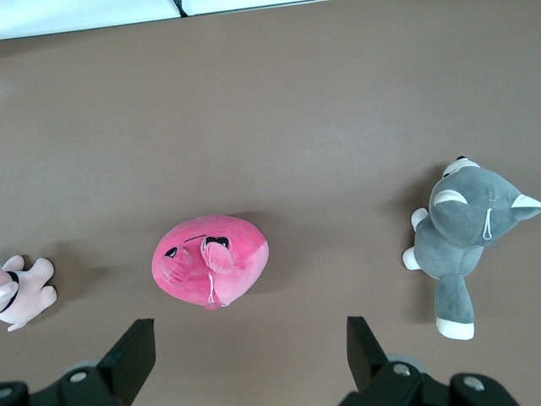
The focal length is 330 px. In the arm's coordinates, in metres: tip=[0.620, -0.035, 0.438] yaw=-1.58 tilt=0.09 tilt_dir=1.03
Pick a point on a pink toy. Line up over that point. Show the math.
Pink toy: pixel (209, 260)
Spot straight below the gripper: (283, 220)
Error right in the picture: about -0.091 m
Error up in the picture: about -0.030 m
Picture right, in the arm's axes = (cos(yaw), sin(yaw)) = (cos(-1.58), sin(-1.58)) = (-0.009, -1.000)
Picture up, in the arm's axes = (-sin(yaw), cos(yaw)) = (1.000, -0.009)
Move = error right * picture right + error up * picture up = -0.091 * (-0.009, -1.000) + (-0.030) * (1.000, -0.009) = (-0.029, 0.091) m
Goal = tip + move = (0.620, -0.035) + (-0.029, 0.091) = (0.591, 0.056) m
Distance to move = sqrt((-0.029)^2 + 0.091^2) = 0.096 m
Lined up to begin with (within 0.02 m)? 0.096 >= 0.02, so no
